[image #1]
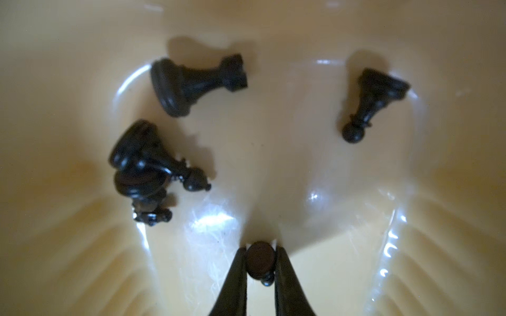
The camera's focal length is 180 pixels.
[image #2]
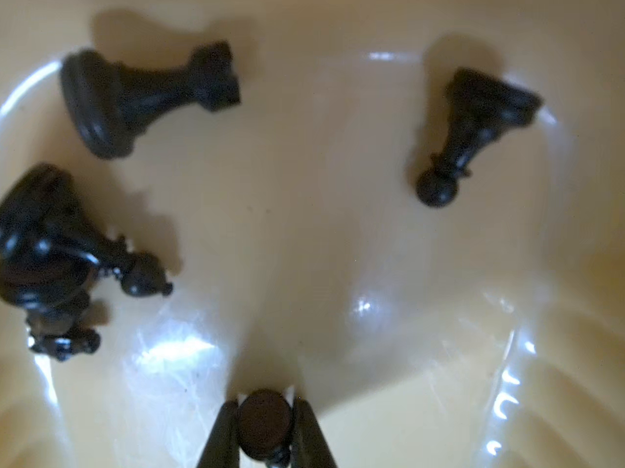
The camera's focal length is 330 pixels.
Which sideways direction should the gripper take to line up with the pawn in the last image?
right
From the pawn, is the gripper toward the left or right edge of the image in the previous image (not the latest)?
left
